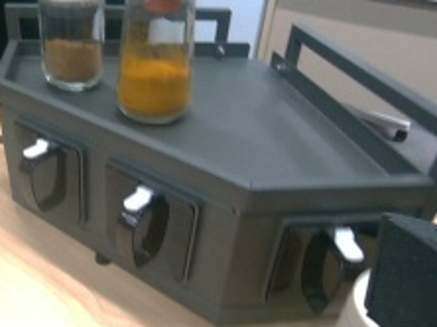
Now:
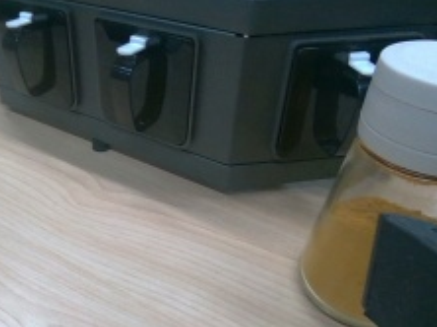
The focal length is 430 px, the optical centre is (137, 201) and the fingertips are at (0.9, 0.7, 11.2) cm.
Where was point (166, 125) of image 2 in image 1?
[165, 262]
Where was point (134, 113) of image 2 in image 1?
[136, 248]
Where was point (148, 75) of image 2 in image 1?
[151, 217]
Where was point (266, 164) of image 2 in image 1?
[256, 309]
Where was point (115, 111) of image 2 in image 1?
[118, 245]
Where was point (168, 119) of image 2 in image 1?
[167, 256]
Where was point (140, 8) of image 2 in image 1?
[148, 166]
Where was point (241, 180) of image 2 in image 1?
[232, 318]
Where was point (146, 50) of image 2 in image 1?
[151, 203]
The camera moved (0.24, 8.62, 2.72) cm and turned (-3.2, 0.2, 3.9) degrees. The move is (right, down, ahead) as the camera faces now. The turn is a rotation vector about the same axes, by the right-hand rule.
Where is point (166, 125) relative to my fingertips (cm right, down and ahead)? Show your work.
Match in image 1: (165, 262)
Lens distortion: small
Corrected for the turn = (165, 262) rotated by (3.2, -0.2, -3.9) degrees = (167, 236)
Parallax in y = 236 - 125 = 111 px
Pixels from centre = 236 - 201 = 35 px
Depth = (focal length · move down - pixels from centre · move ahead) / parallax = (430 · 8.62 - 35 · 2.72) / 111 = (3706.6 - 95.2) / 111 = 3611.4 / 111 = 32.5 cm
Right of the camera = (x - centre x) · depth / focal length = (166 - 137) · 32.5 / 430 = 2.2 cm
Down from the camera = (y - centre y) · depth / focal length = (125 - 201) · 32.5 / 430 = -5.7 cm
Offset = (right, down, depth) - fingertips = (2.2, -5.7, 32.5) - (0.9, 0.7, 11.2) = (1.3, -6.4, 21.3) cm
Between the fingers? no
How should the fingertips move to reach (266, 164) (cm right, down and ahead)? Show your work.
Match in image 1: (256, 309)
Lens distortion: small
Corrected for the turn = (256, 309) rotated by (3.2, -0.2, -3.9) degrees = (259, 276)
Parallax in y = 276 - 164 = 112 px
Pixels from centre = 276 - 201 = 75 px
Depth = (focal length · move down - pixels from centre · move ahead) / parallax = (430 · 8.62 - 75 · 2.72) / 112 = (3706.6 - 204) / 112 = 3502.6 / 112 = 31.3 cm
Right of the camera = (x - centre x) · depth / focal length = (266 - 137) · 31.3 / 430 = 9.4 cm
Down from the camera = (y - centre y) · depth / focal length = (164 - 201) · 31.3 / 430 = -2.7 cm
Offset = (right, down, depth) - fingertips = (9.4, -2.7, 31.3) - (0.9, 0.7, 11.2) = (8.5, -3.4, 20.1) cm
Between the fingers? no
